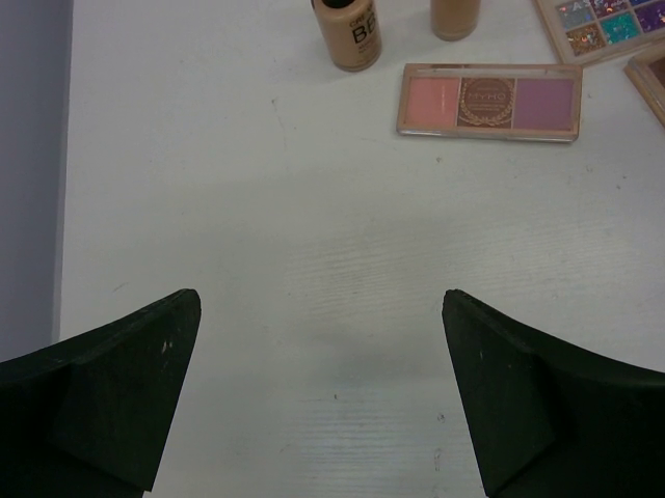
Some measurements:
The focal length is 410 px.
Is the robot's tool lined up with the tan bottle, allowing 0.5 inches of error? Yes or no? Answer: no
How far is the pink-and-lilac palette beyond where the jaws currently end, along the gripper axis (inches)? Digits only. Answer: 5.7
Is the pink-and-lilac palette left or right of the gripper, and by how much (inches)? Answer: 3.9 to the right
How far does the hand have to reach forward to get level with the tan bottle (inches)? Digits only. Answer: 6.8
